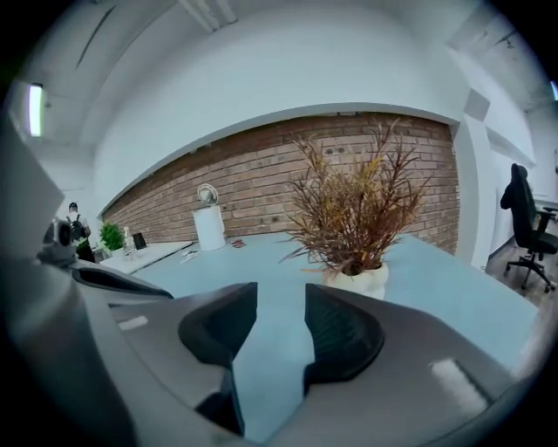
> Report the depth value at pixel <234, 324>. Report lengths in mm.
Looks like 66 millimetres.
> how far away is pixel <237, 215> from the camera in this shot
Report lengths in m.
Pixel <237, 215> sits about 0.829 metres away.
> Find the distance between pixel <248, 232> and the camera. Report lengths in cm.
Estimated at 83.5 centimetres.
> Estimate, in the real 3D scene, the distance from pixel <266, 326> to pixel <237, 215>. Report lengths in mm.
About 724 millimetres.
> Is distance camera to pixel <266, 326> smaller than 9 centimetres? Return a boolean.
false
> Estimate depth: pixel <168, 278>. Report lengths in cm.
Around 36.6 centimetres.
